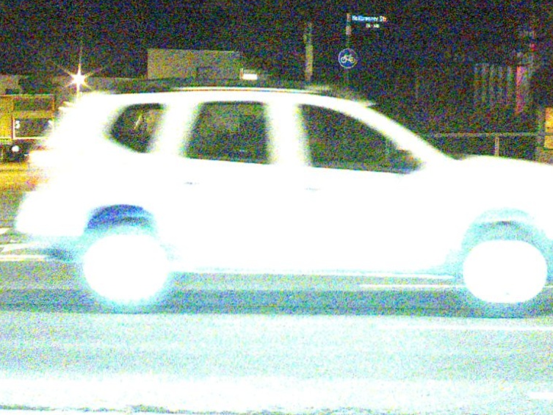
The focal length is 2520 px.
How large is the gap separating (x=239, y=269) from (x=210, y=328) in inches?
36.6

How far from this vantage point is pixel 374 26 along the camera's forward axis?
181 feet

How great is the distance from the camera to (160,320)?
17.5 metres

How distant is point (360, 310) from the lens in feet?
60.4

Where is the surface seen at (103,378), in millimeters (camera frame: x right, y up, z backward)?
(-962, -950, -14084)

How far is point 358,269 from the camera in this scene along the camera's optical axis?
1778 centimetres

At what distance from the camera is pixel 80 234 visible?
17.9 meters

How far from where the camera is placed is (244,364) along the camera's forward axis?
49.3 ft

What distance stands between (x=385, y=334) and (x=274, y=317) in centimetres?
143

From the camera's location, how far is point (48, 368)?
14.5 meters

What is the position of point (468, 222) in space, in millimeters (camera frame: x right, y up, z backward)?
(1379, -107, -18025)

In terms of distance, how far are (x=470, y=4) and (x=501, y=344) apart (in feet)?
138

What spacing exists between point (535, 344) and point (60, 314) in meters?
3.57

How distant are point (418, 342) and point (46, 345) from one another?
7.94 ft

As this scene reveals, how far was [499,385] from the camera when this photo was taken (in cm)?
1406

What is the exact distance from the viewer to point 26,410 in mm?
12742

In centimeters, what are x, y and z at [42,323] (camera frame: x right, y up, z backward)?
(-161, -79, -1736)

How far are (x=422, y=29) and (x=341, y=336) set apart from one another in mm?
41833
